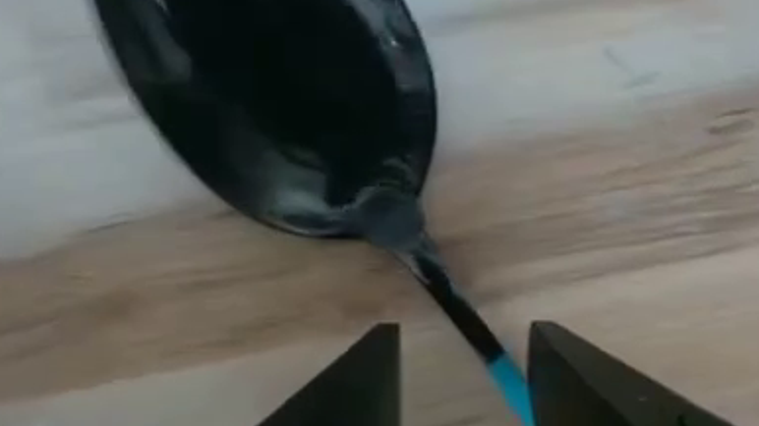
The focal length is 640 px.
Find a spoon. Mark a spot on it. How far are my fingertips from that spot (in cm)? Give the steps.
Where the fingertips would meet: pixel (474, 350), depth ≈ 11.0 cm
Spoon: pixel (274, 57), depth ≈ 9.9 cm
Forward = object depth − fingertip depth = 9.9 − 11.0 = -1.1 cm
Right of the fingertips ≈ -3.2 cm
Down from the fingertips ≈ -4.7 cm
Straight-line distance = √(forward² + right² + down²) = √((-1.1)² + (-3.2)² + (-4.7)²) = 5.8 cm
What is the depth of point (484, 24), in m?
0.112
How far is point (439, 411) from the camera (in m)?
0.121
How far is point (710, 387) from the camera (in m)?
0.128
